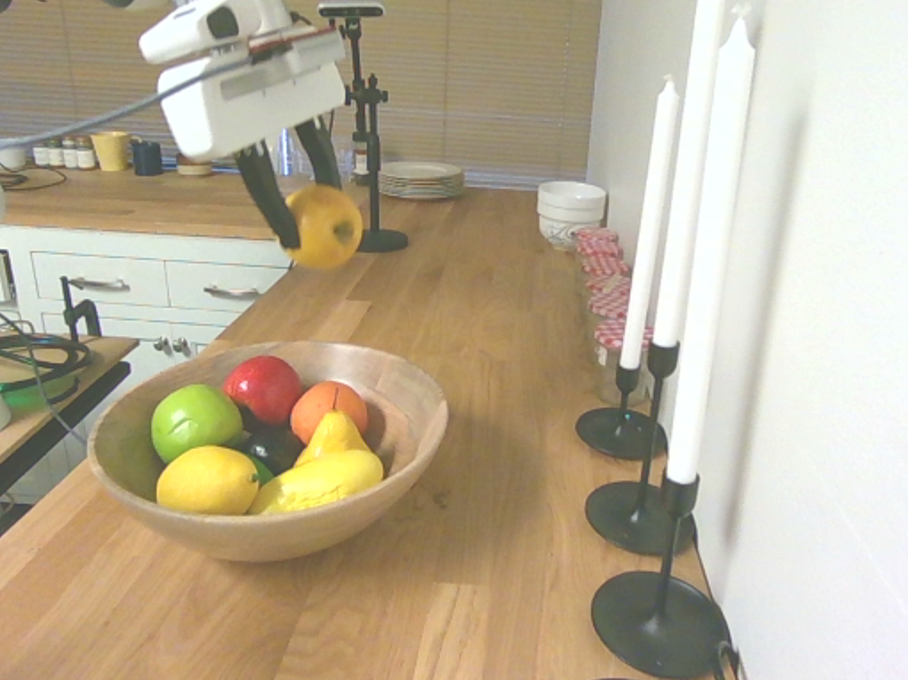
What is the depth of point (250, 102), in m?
0.577
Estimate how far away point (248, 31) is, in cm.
55.8
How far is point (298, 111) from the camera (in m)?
0.630
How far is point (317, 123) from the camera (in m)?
0.664
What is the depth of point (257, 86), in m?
0.586
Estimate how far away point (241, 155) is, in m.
0.584
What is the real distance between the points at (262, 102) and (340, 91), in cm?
11.5
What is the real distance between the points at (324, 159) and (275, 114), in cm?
7.8
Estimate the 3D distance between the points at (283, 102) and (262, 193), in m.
0.083
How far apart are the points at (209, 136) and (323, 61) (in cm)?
17.5
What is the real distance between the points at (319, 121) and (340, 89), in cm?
4.6
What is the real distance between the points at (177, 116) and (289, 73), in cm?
12.1
